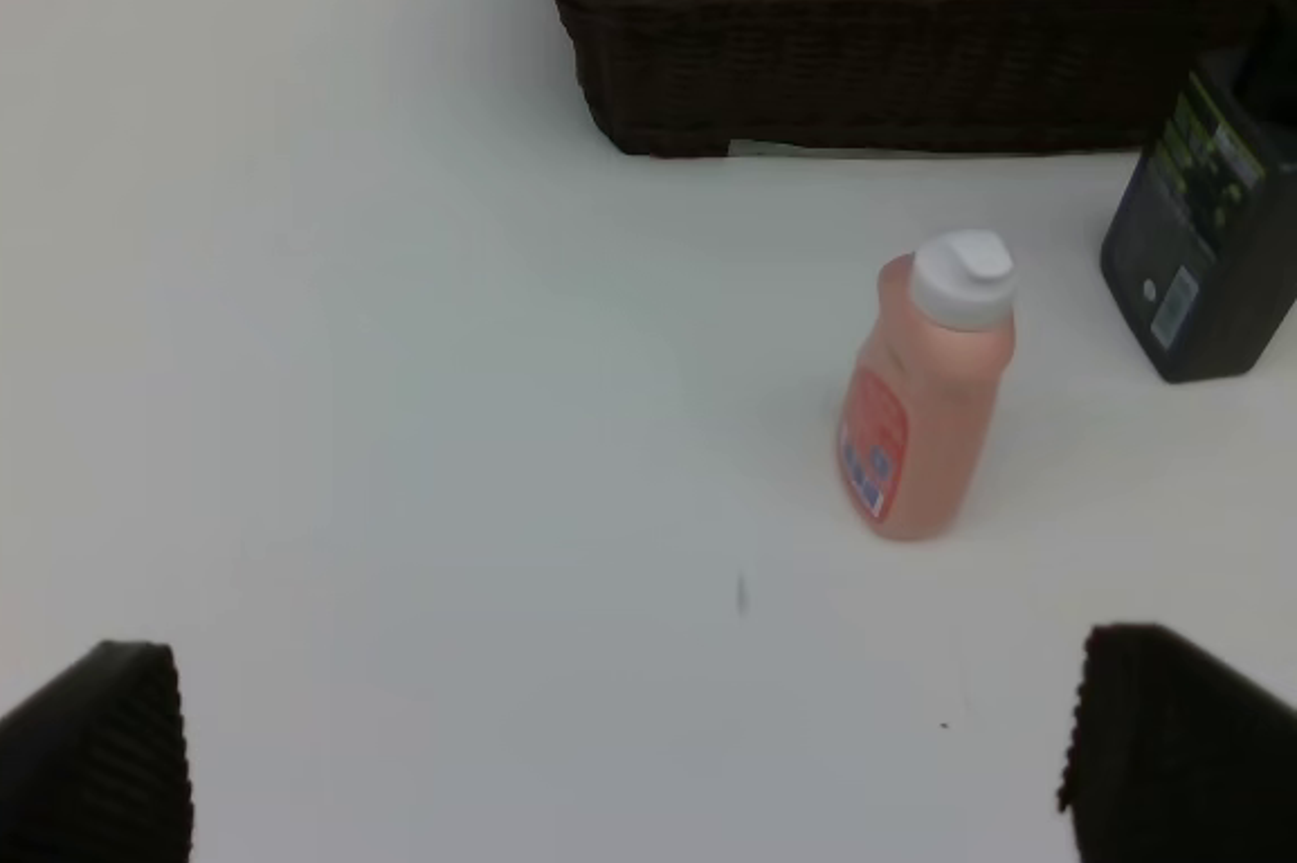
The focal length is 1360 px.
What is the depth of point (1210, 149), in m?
0.439
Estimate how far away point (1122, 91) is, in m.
0.529
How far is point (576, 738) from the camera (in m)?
0.395
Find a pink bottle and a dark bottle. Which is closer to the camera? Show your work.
Pink bottle: at (927, 392), depth ≈ 38.9 cm
Dark bottle: at (1201, 228), depth ≈ 45.0 cm
Depths: 38.9 < 45.0
Closer to the camera: pink bottle
